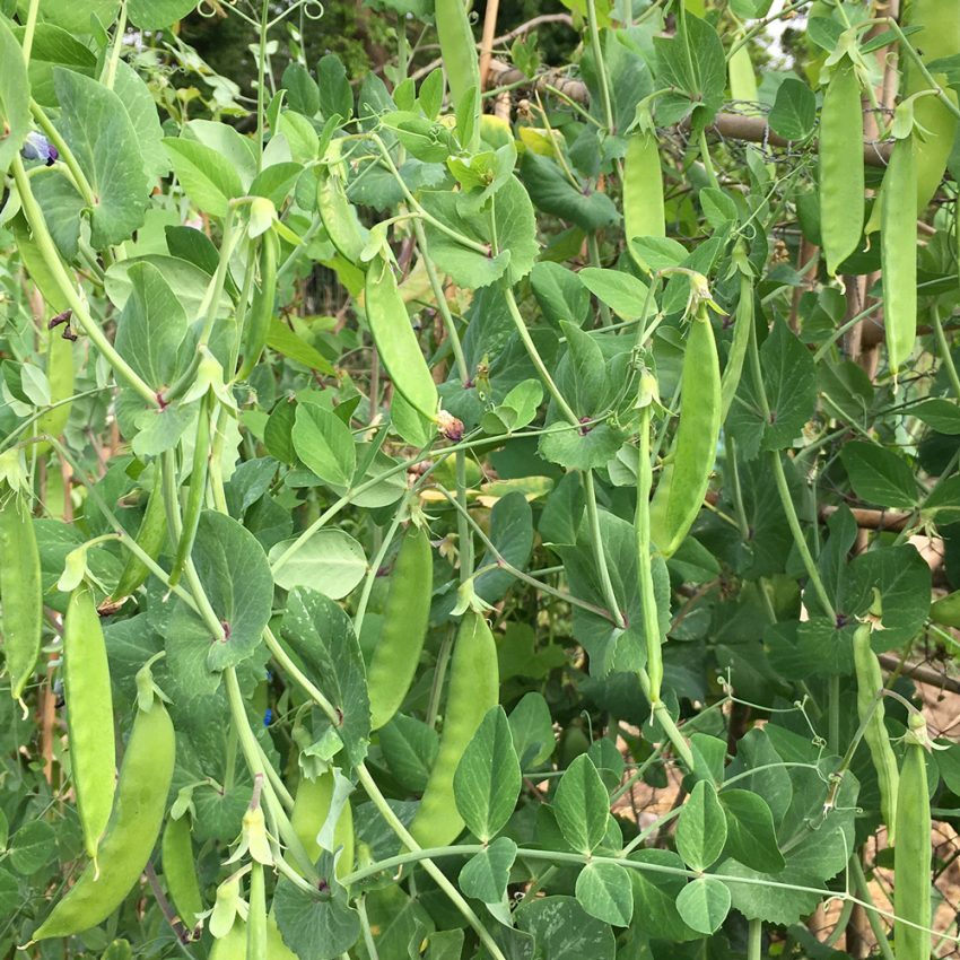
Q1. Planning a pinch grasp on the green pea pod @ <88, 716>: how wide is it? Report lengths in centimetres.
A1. 1.2

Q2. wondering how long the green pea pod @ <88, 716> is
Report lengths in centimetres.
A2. 7.8

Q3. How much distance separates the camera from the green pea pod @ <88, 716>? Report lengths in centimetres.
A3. 44.0

